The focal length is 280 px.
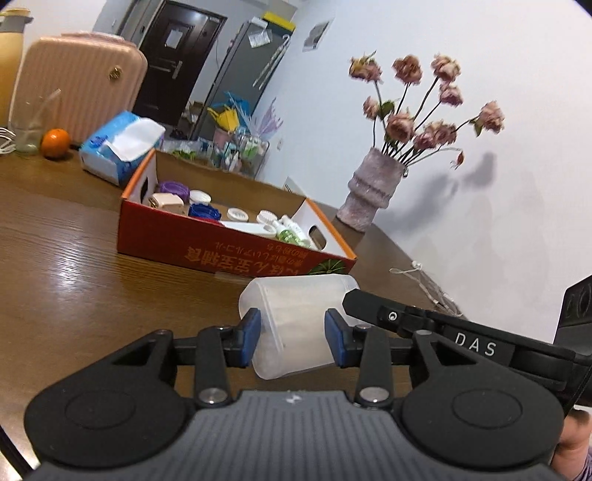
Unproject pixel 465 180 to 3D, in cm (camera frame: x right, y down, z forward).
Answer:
(52.5, -20.5, 71.2)

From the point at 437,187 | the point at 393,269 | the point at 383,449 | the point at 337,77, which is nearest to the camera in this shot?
the point at 383,449

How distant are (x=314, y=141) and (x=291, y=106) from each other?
0.67 m

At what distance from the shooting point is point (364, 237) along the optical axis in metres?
0.79

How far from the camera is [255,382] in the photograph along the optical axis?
235mm

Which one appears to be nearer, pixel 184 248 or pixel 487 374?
pixel 487 374

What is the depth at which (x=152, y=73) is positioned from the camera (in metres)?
3.46

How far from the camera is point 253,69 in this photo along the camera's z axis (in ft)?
8.52

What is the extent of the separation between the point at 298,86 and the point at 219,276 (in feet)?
7.04

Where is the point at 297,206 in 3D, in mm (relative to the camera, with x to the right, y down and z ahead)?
(6, -85, 583)

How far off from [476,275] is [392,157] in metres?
0.40

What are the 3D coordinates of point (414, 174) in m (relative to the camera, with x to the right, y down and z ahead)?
(0.430, -0.257, 0.898)

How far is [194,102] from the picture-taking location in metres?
3.90

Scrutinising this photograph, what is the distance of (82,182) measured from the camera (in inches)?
14.07

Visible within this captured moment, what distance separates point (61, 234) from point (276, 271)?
0.962 ft

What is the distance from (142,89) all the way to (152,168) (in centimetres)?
462.6

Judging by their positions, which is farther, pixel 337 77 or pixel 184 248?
pixel 337 77

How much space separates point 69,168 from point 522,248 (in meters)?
1.02

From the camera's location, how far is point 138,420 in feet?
0.14

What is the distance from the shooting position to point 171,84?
12.180 feet

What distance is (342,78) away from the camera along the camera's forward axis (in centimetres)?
145.3

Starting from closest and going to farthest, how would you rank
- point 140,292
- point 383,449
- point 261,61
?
1. point 383,449
2. point 140,292
3. point 261,61

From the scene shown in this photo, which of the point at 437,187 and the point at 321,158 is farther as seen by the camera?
the point at 321,158
